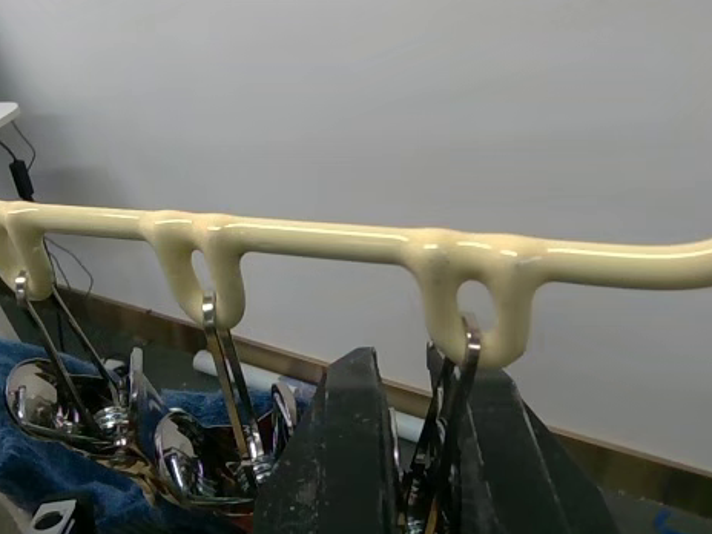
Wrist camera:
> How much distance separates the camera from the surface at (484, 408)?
Roughly 7.4 centimetres from the viewpoint.
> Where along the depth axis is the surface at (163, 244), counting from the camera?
Roughly 9.4 centimetres.
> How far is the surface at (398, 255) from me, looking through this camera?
About 7.8 centimetres from the camera.
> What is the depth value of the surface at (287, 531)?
Depth: 6.0 centimetres.
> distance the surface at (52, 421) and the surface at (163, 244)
Around 5.9 centimetres.
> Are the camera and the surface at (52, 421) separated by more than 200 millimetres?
no
